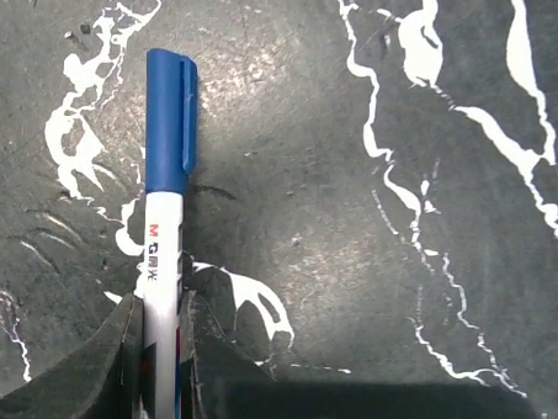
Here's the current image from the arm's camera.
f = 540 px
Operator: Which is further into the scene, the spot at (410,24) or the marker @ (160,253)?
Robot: spot at (410,24)
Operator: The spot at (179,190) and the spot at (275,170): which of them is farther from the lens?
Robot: spot at (275,170)
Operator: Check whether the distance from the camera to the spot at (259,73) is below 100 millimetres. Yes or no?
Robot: no
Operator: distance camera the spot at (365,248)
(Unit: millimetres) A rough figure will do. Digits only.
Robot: 169
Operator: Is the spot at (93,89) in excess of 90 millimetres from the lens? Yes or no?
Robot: yes
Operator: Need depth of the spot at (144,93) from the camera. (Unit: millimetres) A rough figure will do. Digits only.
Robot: 157
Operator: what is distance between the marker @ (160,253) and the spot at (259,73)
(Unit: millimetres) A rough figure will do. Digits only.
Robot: 62
